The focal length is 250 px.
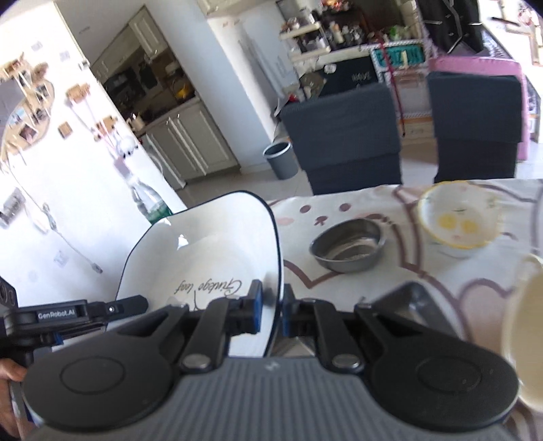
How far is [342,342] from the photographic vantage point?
0.06 metres

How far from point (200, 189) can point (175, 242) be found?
104.51 inches

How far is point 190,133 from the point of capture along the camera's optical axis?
92.68 inches

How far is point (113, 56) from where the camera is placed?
1.85 meters

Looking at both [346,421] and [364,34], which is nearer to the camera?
[346,421]

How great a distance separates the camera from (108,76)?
2.07m

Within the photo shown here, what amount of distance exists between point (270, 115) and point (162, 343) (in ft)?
7.86

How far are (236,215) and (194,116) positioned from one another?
2.39 metres

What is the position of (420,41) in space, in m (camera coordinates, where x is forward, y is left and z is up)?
(1.110, -1.016, 1.277)

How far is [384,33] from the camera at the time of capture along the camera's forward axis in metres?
1.26

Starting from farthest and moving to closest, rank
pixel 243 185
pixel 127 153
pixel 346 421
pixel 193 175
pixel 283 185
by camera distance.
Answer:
pixel 193 175
pixel 243 185
pixel 283 185
pixel 127 153
pixel 346 421

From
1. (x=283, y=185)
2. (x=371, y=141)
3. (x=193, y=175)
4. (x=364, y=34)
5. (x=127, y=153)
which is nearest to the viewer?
(x=371, y=141)

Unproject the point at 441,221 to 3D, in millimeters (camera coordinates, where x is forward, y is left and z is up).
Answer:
(363, -295, 17)

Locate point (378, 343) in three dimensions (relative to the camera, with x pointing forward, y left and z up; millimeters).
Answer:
(62, -31, -32)

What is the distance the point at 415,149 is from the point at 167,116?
91.87 inches

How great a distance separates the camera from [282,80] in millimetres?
2153

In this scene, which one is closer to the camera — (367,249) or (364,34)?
(367,249)

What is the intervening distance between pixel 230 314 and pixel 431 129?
2.12m

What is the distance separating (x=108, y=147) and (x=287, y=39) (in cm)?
154.9

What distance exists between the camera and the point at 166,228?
0.21m

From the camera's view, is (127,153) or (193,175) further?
(193,175)

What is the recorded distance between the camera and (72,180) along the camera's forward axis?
31.65 inches

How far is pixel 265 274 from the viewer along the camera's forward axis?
0.14 m
